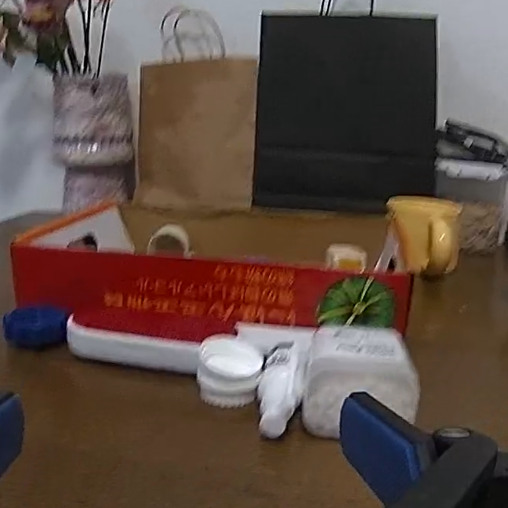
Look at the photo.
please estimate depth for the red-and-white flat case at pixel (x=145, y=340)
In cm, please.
40.5

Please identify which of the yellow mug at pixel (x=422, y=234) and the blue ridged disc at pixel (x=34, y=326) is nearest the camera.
blue ridged disc

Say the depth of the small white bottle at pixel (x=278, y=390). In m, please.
0.329

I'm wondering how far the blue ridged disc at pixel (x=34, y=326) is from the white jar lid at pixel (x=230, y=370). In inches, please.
6.6

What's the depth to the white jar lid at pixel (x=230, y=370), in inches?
14.0

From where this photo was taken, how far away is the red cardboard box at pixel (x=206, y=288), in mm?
441

